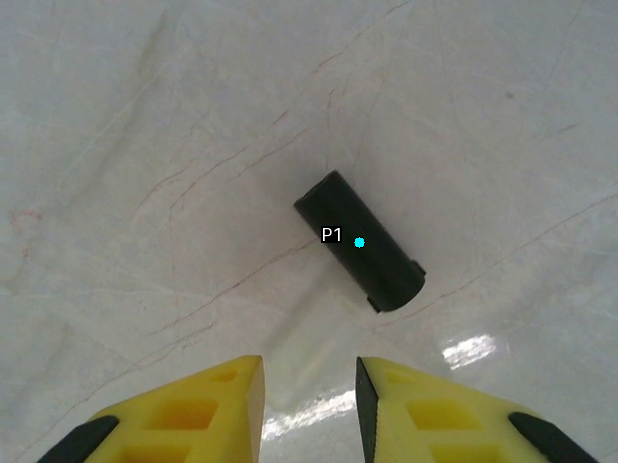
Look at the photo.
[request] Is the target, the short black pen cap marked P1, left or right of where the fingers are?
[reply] Right
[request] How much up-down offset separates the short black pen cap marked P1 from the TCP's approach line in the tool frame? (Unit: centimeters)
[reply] Up 2.8 cm
